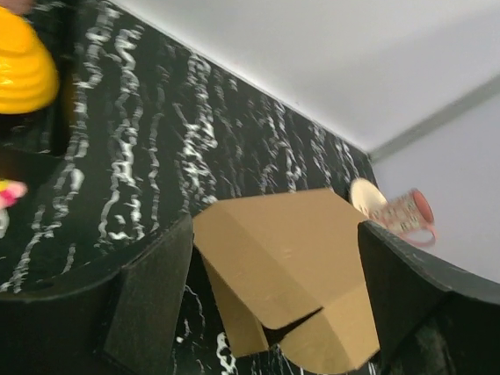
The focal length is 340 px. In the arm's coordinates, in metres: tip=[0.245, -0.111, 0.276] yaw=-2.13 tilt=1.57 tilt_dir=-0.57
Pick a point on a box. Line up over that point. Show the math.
Box: pixel (281, 257)
Spot straight below the gripper: (71, 343)
Error right in the image ~ 0.145 m
Error up in the image ~ 0.092 m
Image right, in the arm's axes = (cos(yaw), sin(yaw)) = (cos(-2.13), sin(-2.13)) = (-0.531, -0.848)
Image up, in the arm's axes = (-sin(yaw), cos(yaw)) = (0.848, -0.531)
Move = error right * image right + error up * image up = 0.145 * (-0.531, -0.848) + 0.092 * (0.848, -0.531) = (0.001, -0.172) m
Target = tip + move = (0.245, -0.111) + (0.001, -0.172) = (0.246, -0.283) m
Length of the move = sqrt(0.001**2 + (-0.172)**2) = 0.172 m
Lined up before moving (within 0.02 m)? 0.172 >= 0.02, so no
